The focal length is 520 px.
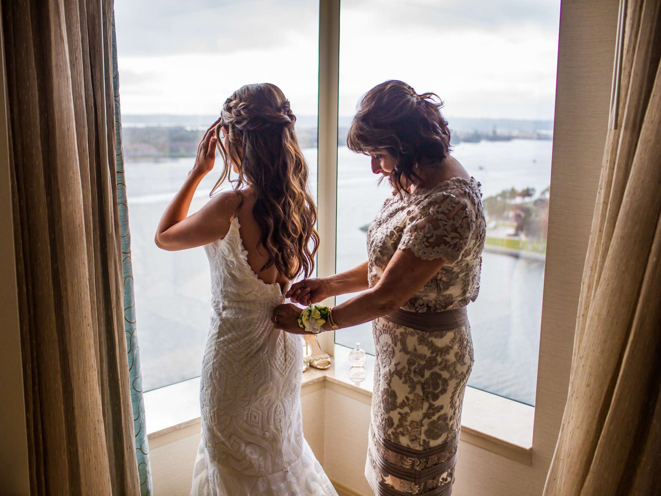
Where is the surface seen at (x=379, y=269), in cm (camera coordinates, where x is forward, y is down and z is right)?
(182, 8, 17)

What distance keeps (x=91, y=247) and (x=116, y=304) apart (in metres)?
0.22

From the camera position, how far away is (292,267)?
1879 mm

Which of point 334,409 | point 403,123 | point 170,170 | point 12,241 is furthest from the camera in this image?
point 334,409

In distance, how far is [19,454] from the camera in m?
1.43

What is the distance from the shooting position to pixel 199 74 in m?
2.31

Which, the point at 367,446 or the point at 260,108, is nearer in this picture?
the point at 260,108

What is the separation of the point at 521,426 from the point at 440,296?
33.0 inches

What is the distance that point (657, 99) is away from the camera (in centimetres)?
140

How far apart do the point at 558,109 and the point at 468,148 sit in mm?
529

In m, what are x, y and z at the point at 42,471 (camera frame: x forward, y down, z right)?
(1.44, 0.61, -0.79)

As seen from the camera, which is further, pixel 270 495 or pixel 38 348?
pixel 270 495

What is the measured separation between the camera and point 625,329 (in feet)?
4.89

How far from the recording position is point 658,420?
1.43 meters

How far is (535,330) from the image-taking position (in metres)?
2.20

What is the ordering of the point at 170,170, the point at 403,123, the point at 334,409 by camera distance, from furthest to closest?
the point at 334,409 → the point at 170,170 → the point at 403,123

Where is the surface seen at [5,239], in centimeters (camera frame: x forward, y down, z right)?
(136, -2, -84)

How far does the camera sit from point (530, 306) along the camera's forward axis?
220 cm

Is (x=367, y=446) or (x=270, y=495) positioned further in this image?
(x=367, y=446)

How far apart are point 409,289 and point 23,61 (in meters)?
1.24

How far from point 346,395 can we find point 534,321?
3.28 ft

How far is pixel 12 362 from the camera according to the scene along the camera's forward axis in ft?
4.57

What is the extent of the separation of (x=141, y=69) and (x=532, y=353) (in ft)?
6.65
